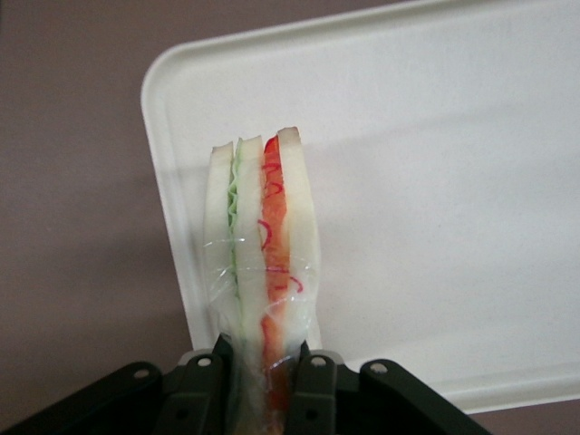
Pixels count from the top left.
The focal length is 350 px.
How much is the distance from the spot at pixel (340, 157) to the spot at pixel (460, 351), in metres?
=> My estimate is 0.158 m.
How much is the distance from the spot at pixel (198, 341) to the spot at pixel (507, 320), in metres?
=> My estimate is 0.213 m.
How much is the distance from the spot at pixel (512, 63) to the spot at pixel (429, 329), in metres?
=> My estimate is 0.179 m.
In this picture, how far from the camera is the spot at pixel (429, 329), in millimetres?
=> Maybe 241 mm.
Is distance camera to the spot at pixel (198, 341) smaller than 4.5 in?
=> nope
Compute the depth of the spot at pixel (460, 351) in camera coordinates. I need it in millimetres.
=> Close to 242 mm.
